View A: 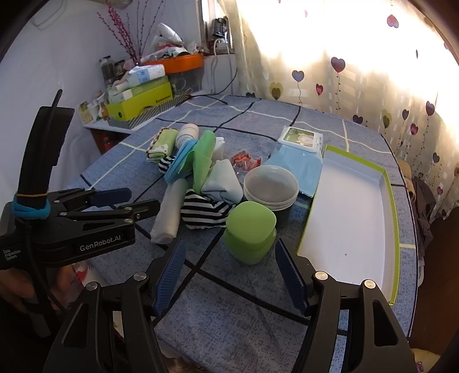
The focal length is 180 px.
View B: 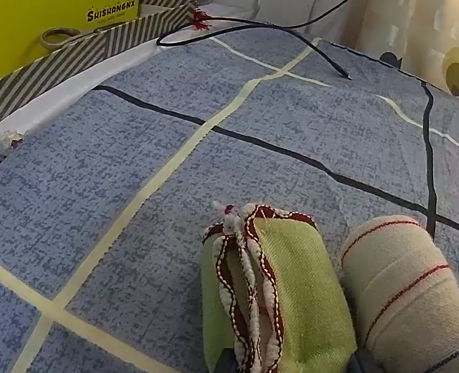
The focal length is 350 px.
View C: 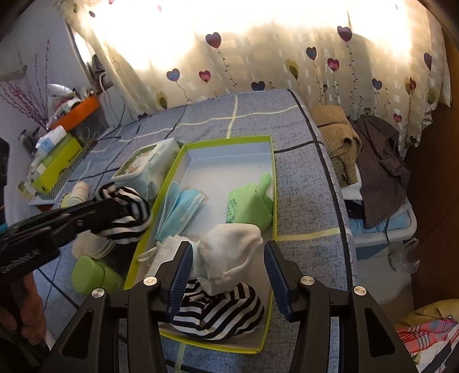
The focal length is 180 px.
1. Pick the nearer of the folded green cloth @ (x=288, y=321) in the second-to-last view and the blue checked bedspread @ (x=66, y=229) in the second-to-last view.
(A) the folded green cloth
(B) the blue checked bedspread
A
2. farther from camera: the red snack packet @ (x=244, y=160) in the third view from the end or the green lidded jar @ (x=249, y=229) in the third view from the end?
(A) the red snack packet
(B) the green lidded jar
A
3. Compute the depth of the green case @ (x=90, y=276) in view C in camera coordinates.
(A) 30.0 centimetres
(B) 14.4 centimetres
B
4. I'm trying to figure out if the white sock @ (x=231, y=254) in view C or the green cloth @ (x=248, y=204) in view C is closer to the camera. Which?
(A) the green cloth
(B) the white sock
B
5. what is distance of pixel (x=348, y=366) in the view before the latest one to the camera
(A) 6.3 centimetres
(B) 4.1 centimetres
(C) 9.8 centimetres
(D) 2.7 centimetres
C
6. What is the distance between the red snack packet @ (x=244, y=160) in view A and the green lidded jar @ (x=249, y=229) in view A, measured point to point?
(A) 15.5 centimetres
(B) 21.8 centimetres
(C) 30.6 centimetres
A
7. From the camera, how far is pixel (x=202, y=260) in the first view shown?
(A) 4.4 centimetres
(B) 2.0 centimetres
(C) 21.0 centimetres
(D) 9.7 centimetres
C
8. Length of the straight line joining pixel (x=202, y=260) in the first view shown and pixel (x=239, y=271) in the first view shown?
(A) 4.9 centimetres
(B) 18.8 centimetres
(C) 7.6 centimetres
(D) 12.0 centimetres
A
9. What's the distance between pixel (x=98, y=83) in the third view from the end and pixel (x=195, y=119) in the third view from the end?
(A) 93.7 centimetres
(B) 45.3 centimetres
A
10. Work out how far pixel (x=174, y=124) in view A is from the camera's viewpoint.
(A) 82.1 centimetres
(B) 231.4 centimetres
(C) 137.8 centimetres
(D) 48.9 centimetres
D
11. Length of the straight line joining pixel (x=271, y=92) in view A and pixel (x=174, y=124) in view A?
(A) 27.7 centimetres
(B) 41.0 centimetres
B
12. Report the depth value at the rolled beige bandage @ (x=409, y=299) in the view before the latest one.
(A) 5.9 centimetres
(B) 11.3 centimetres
B
